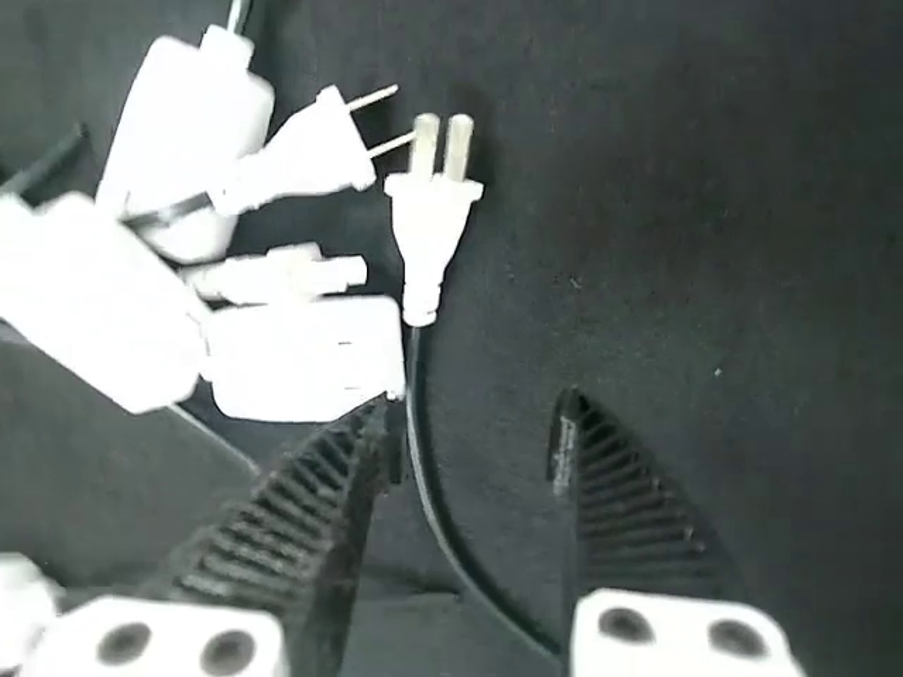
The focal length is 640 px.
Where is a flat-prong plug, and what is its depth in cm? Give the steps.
Location: (429, 212)
Edges: (392, 225), (468, 213)
Apparent span = sqrt((468 - 392)**2 + (225 - 213)**2) = 77 px
Actual span ~ 1.9 cm
Distance from the camera = focal length * actual span / apparent span = 640 * 1.9 / 77 = 15.8 cm
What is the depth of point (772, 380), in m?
0.17
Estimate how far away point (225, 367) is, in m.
0.17
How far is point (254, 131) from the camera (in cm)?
16.4
